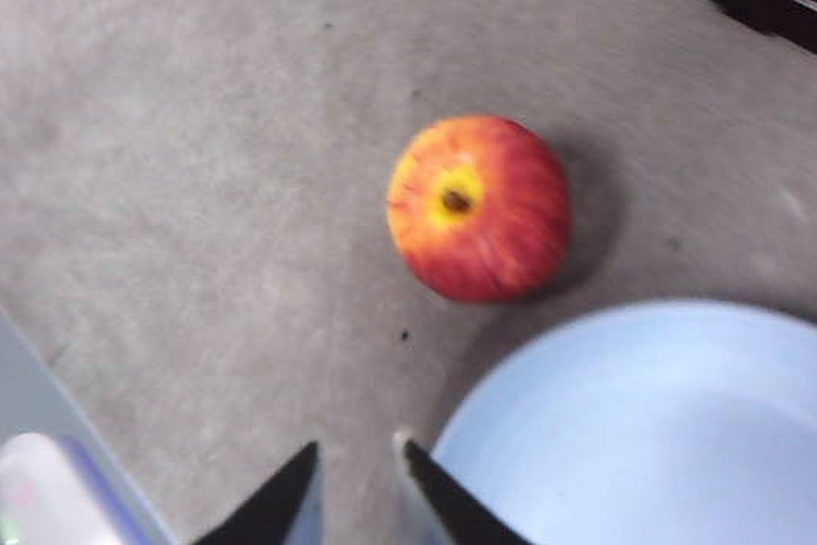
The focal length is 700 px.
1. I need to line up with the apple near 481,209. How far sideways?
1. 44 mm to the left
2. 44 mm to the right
2
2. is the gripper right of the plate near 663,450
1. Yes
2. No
2
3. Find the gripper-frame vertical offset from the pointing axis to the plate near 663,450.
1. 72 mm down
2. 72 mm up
1
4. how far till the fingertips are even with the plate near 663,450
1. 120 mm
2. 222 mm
1
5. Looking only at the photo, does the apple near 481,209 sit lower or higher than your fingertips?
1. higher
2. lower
1
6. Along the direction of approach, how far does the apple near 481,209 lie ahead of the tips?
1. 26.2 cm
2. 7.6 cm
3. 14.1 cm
3
